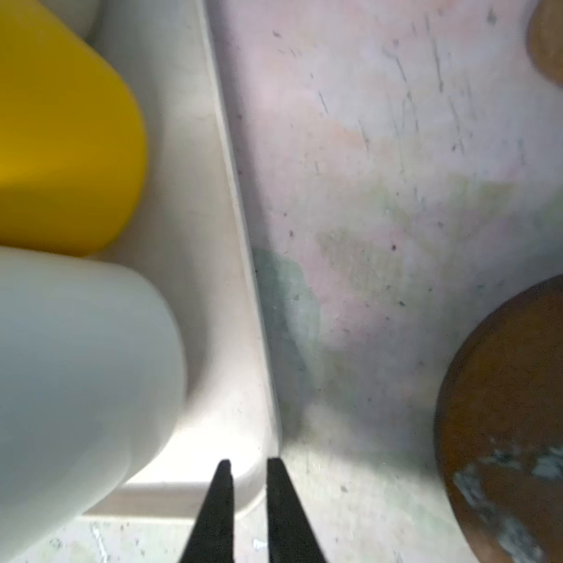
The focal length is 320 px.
### Panning which way, right or left, would carry the brown disc seen at (562, 415) out of view before it ever reaches the centre?
left

### Which way should the camera pan to bring the cream rectangular tray seen at (183, 241) to the centre of the view, left or right?
left

